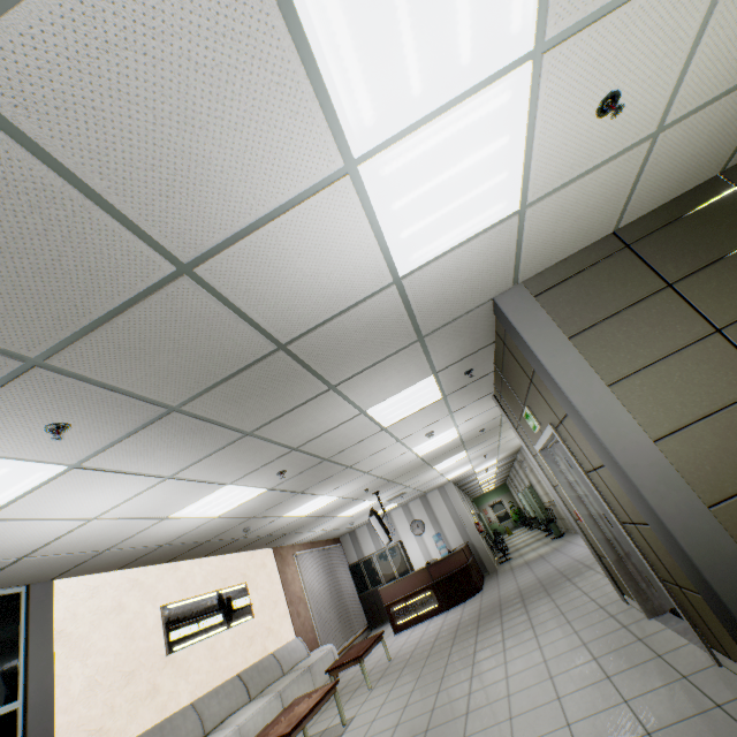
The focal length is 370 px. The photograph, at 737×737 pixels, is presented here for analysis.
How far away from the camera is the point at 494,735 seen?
3395mm

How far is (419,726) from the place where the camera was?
4.27 meters

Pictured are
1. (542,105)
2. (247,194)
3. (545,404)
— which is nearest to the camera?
(247,194)

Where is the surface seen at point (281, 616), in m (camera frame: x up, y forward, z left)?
(-6.19, 9.19, 2.17)

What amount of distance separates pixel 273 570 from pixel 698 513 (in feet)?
32.2

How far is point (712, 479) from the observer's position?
8.37ft

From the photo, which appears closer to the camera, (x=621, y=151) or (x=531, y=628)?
(x=621, y=151)

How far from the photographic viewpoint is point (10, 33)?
3.47ft

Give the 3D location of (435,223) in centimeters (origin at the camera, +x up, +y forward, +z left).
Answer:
(93, 238, -43)

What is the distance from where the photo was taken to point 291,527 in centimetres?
903

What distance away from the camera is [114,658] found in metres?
5.36

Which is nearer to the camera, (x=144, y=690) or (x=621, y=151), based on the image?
(x=621, y=151)

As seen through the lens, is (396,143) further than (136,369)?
No

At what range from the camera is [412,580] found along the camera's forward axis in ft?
34.5

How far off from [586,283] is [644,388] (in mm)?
1028

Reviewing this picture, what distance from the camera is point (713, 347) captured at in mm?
2830

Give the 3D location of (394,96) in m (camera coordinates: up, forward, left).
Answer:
(1.20, 1.62, -0.11)

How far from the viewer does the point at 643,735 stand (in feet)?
8.41

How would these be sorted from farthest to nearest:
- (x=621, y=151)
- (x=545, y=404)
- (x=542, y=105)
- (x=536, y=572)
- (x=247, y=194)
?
1. (x=536, y=572)
2. (x=545, y=404)
3. (x=621, y=151)
4. (x=542, y=105)
5. (x=247, y=194)

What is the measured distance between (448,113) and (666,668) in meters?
4.59

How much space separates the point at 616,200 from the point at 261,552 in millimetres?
10405

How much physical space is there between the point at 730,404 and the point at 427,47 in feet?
10.1

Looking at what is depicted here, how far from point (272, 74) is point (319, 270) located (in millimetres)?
1042
